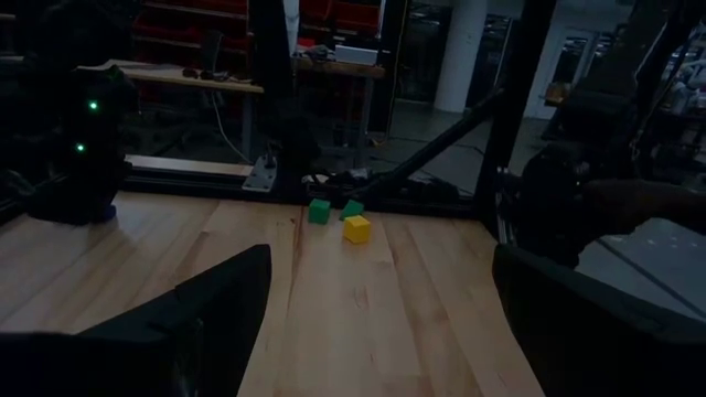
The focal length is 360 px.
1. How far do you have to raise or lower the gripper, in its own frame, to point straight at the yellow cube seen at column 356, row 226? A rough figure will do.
down by 164 mm
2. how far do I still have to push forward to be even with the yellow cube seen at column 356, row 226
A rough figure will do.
398 mm
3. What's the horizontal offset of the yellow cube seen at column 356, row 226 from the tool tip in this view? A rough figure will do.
left by 10 mm
